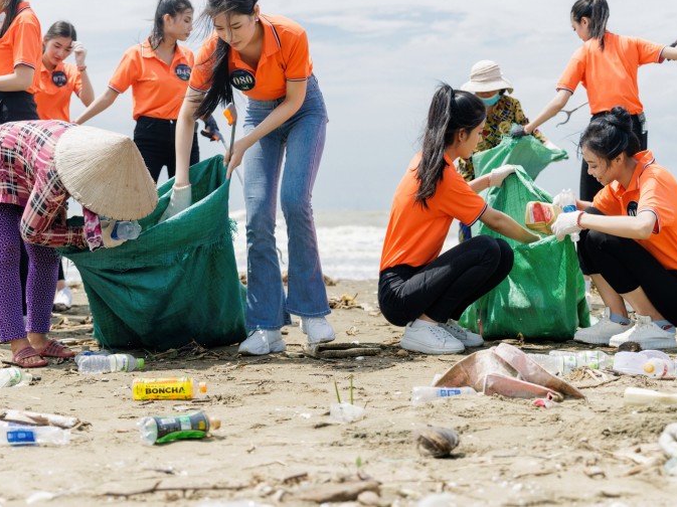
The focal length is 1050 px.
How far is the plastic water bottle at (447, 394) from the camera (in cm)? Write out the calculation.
Edges: (411, 403), (477, 392)
Actual size ≈ 23.3 cm
Size in pixels = √((477 - 411)² + (403 - 392)²) = 67 px
Depth = focal length × actual size / size in pixels = 1050 × 23.3 / 67 = 365.1 cm
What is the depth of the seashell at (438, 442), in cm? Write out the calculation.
Edges: (416, 440), (460, 440)
Actual size ≈ 12.1 cm
Size in pixels = 460 - 416 = 44 px
Depth = focal length × actual size / size in pixels = 1050 × 12.1 / 44 = 288.8 cm
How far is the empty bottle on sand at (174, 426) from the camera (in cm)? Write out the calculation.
Edges: (139, 431), (220, 423)
Actual size ≈ 24.2 cm
Size in pixels = √((220 - 139)² + (431 - 423)²) = 81 px
Depth = focal length × actual size / size in pixels = 1050 × 24.2 / 81 = 313.7 cm
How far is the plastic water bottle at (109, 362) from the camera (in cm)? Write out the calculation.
Edges: (76, 363), (144, 362)
Actual size ≈ 29.6 cm
Size in pixels = √((144 - 76)² + (363 - 362)²) = 68 px
Depth = focal length × actual size / size in pixels = 1050 × 29.6 / 68 = 457.1 cm
